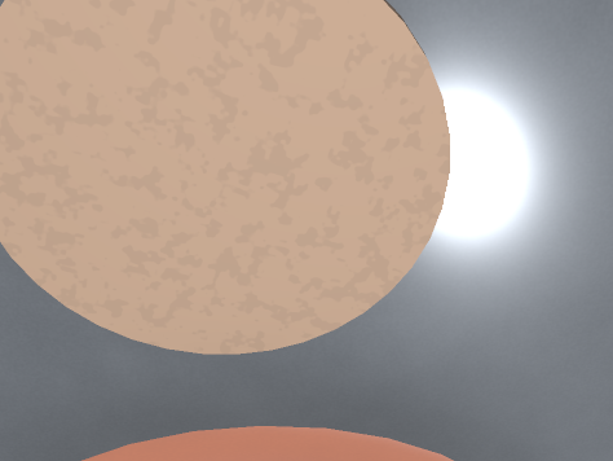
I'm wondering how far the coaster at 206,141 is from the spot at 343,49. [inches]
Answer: 1.3 inches.
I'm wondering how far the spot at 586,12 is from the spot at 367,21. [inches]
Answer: 1.6 inches.
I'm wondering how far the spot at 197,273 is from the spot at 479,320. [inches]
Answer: 2.8 inches.
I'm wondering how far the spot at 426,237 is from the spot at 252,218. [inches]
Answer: 1.5 inches.
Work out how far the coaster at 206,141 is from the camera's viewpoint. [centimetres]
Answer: 13.4 centimetres.
